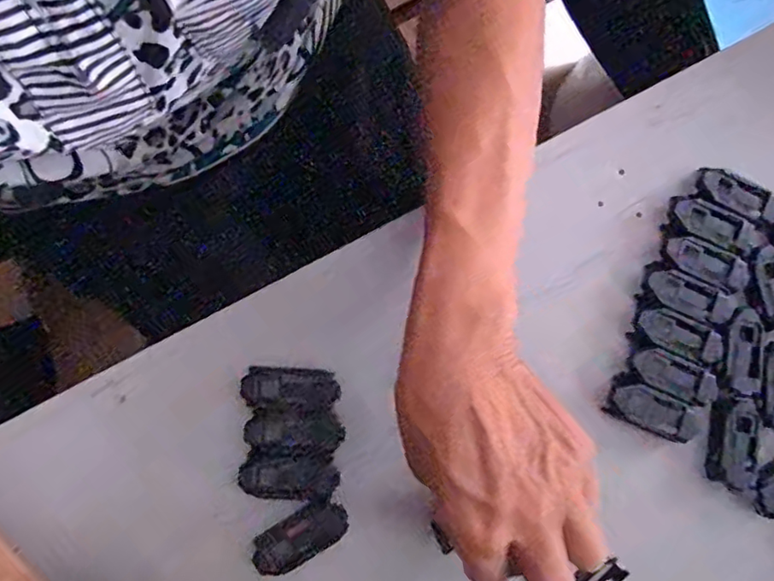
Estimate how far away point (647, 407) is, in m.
0.30
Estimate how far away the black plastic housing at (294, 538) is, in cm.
29.3
